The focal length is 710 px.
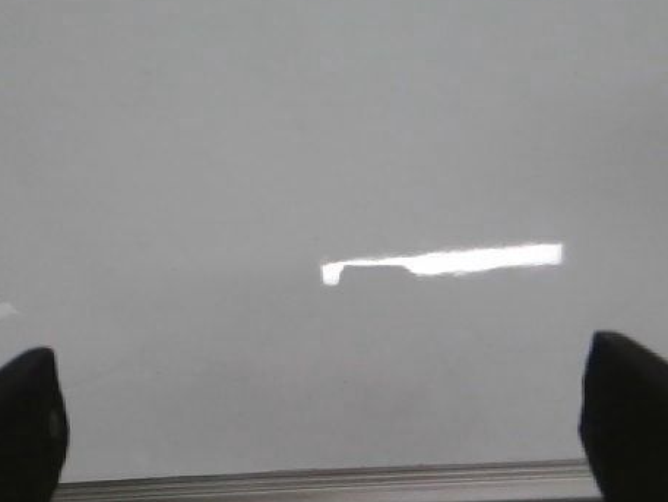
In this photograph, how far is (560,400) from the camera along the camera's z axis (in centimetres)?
35.3

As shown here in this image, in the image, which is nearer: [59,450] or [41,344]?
[59,450]

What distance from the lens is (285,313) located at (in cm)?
35.8

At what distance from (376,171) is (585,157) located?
10.1cm

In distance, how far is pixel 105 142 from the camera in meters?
0.363

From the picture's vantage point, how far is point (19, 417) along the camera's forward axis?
0.102 meters

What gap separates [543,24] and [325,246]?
0.499 ft

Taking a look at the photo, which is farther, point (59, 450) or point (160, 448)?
point (160, 448)

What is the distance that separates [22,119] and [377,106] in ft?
0.601

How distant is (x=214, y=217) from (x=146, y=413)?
0.336 feet

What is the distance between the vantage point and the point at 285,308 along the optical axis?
1.175ft

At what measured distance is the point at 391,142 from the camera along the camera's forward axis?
35.2cm

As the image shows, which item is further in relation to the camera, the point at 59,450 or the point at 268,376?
the point at 268,376

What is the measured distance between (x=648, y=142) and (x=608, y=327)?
0.296 feet

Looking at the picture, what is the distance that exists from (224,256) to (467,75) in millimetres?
150

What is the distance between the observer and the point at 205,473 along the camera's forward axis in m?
0.362

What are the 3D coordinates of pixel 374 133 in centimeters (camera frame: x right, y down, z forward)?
(2.0, -5.8, 35.2)

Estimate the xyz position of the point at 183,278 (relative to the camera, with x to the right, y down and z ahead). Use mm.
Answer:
(-76, 14, 361)

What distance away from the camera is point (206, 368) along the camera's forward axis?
0.361 m

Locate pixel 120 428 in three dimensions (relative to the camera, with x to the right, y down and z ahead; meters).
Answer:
(-0.106, 0.087, 0.364)

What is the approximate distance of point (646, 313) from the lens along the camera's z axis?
349 mm
